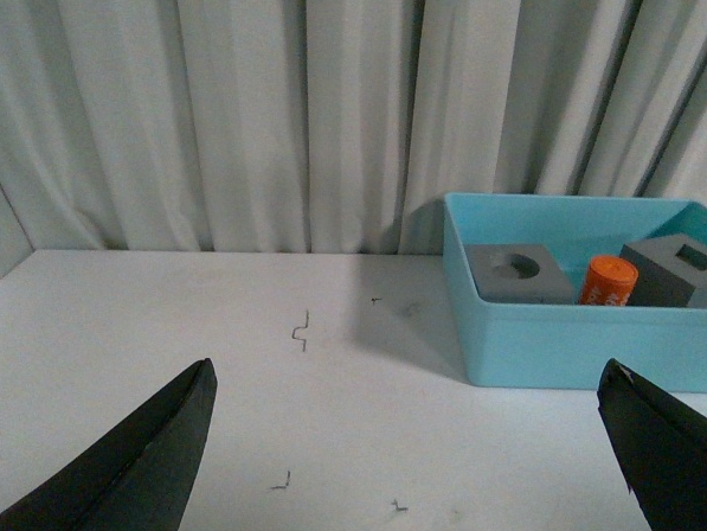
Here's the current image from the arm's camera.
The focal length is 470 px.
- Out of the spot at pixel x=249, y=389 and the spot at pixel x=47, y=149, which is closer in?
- The spot at pixel x=249, y=389
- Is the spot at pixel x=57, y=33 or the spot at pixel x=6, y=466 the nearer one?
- The spot at pixel x=6, y=466
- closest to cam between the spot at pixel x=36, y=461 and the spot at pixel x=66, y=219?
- The spot at pixel x=36, y=461
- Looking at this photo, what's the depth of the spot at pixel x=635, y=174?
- Around 58.3 centimetres
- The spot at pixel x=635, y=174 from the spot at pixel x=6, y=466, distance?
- Around 71.6 centimetres
